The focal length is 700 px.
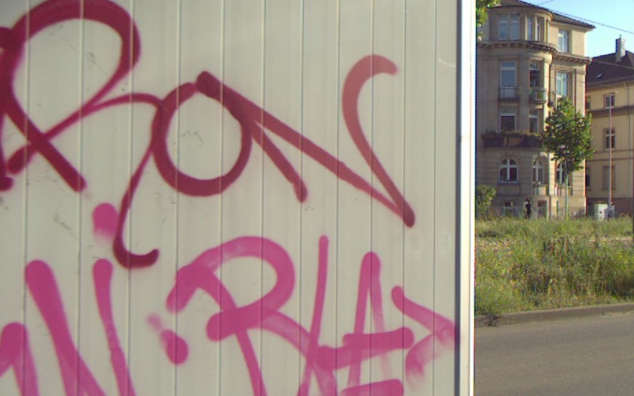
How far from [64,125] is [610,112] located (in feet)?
237

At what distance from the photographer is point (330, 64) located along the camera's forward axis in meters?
1.61

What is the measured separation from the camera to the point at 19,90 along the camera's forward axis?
132cm

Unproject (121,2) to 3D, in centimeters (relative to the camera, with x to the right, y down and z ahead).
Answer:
(-37, -35, 131)

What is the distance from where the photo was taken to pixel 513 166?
54673 mm

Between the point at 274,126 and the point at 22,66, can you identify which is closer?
the point at 22,66

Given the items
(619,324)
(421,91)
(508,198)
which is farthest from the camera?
(508,198)

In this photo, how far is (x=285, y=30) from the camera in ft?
4.92

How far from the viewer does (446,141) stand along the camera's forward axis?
1.85 metres

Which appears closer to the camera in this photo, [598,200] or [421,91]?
[421,91]

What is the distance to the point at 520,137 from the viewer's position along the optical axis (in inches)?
2141

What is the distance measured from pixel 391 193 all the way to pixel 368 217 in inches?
3.2

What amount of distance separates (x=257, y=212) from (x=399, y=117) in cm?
51

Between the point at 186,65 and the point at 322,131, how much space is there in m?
0.33

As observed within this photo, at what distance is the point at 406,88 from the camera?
5.86 feet

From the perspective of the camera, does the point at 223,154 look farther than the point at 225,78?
No

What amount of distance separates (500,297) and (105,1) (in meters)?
7.86

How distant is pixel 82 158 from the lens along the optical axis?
4.63ft

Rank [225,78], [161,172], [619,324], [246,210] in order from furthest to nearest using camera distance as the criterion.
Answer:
[619,324] > [225,78] > [246,210] > [161,172]

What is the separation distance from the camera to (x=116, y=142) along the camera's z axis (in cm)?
137

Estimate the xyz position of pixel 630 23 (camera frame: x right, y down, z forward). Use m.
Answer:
(6.13, -3.29, 13.42)

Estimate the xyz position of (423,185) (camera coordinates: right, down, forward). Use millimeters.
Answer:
(277, -31, 1808)

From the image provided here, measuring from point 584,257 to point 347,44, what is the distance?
10.1m
